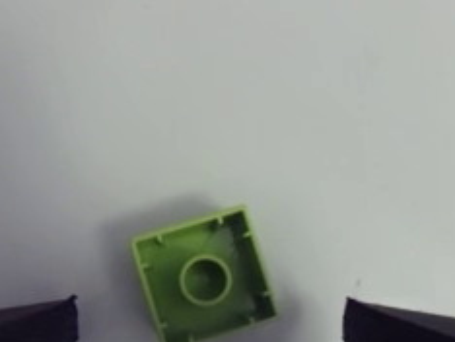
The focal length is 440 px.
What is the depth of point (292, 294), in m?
0.133
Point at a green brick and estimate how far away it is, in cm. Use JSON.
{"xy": [197, 257], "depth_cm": 11.8}
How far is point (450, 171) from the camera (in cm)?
14.4
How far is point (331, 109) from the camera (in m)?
0.145
